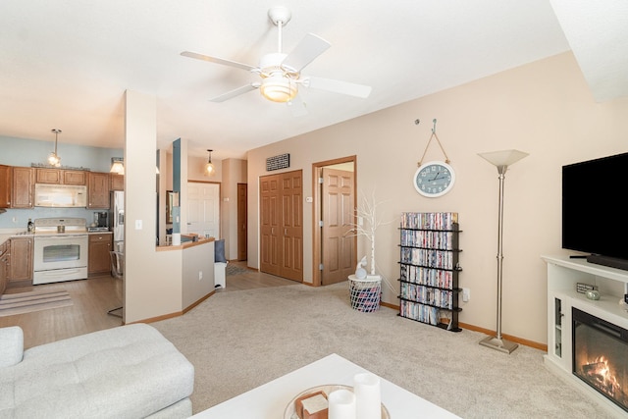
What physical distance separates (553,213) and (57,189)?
7875mm

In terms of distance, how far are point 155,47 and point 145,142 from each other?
129cm

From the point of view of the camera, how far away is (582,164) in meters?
2.43

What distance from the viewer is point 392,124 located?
4059mm

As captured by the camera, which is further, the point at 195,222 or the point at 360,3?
the point at 195,222

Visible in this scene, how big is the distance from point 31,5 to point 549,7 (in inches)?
138

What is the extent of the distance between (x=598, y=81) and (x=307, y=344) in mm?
3167

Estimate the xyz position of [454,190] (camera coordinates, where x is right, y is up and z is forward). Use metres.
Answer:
(1.59, 0.21, 3.46)

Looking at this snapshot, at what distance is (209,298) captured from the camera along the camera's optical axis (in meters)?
4.52

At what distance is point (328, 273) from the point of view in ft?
17.8

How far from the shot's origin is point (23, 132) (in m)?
5.32

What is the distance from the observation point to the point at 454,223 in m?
3.36

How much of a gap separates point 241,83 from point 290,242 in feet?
10.5

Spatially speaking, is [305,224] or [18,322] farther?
[305,224]

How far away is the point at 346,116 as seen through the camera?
452 centimetres

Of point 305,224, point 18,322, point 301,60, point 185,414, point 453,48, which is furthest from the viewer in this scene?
point 305,224

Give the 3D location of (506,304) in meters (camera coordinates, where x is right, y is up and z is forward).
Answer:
(1.93, -0.95, 3.06)

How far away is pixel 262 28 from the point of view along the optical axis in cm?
230

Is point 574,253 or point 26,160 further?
point 26,160

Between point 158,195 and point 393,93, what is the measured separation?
17.4ft

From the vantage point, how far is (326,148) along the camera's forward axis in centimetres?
505

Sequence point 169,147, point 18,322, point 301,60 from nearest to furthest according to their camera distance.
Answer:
point 301,60 < point 18,322 < point 169,147

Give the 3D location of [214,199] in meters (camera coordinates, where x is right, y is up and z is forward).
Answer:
(-2.56, 0.25, 7.84)
